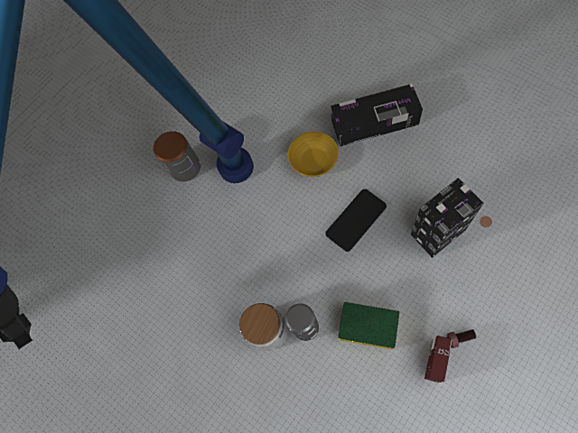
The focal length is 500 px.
Find the depth of the bolt @ [461, 337].
=> 0.958 m
distance from camera to the box @ [376, 115]?
=> 1.101 m
Judge whether the sponge @ [368, 326] lies more than 0.5 m away from the camera. Write 1 for yes and 0 for no.
=> 1
Could you estimate how far the bowl @ [312, 153] is from the camera?
=> 1.158 m
Can you measure the box @ [376, 115] to the bowl @ [312, 153]?
=> 0.170 m
